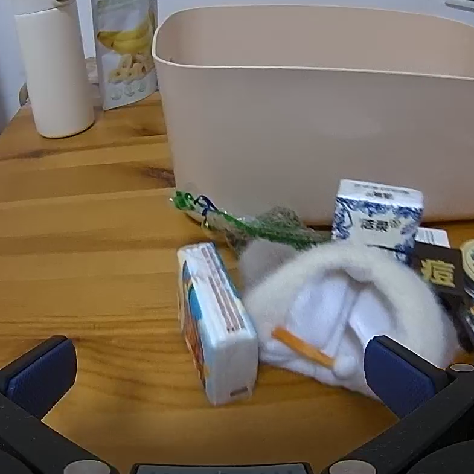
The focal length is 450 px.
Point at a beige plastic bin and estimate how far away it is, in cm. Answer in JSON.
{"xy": [354, 108], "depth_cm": 23.8}
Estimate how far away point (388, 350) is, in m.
0.124
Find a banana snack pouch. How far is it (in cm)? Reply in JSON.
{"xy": [125, 37], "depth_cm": 46.2}
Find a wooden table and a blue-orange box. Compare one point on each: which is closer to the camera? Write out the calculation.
Wooden table: at (54, 248), depth ≈ 30.6 cm
Blue-orange box: at (215, 326), depth ≈ 18.8 cm
Comparison: 18.8 < 30.6
Answer: blue-orange box
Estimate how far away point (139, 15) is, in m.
0.465
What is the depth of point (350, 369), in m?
0.197
